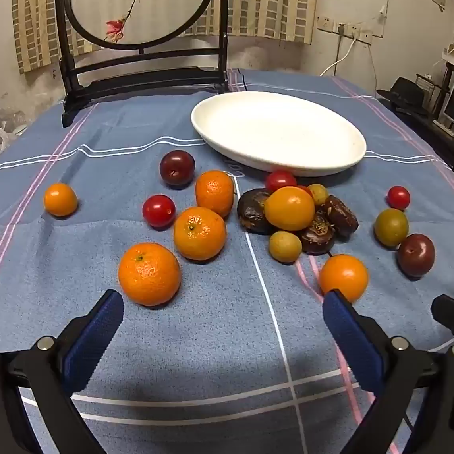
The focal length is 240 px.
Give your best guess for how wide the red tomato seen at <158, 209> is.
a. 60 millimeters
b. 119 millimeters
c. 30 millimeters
c. 30 millimeters
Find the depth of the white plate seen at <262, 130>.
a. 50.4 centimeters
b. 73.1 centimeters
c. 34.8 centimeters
c. 34.8 centimeters
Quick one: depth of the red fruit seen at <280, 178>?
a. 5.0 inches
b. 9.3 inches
b. 9.3 inches
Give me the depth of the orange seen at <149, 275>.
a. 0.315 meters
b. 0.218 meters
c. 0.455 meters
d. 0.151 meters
d. 0.151 meters
